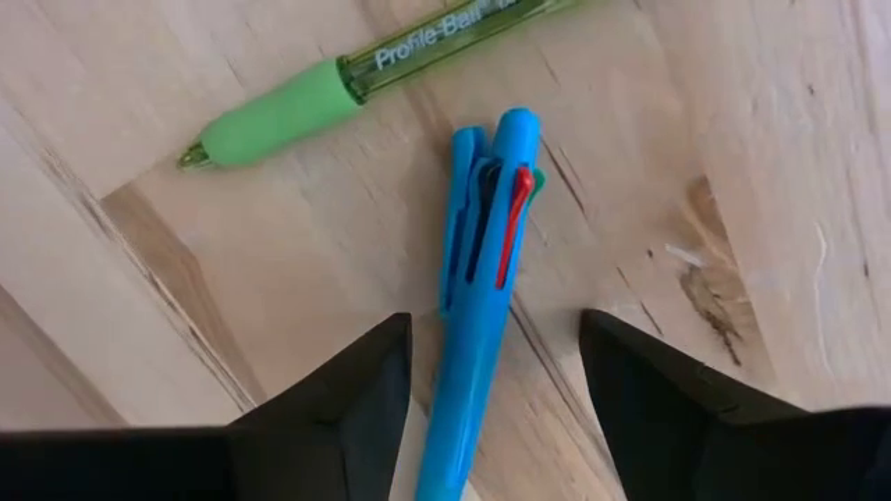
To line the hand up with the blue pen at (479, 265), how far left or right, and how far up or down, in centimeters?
0.5 cm left and 1.9 cm up

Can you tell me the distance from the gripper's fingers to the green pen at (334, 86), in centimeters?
~6.5 cm

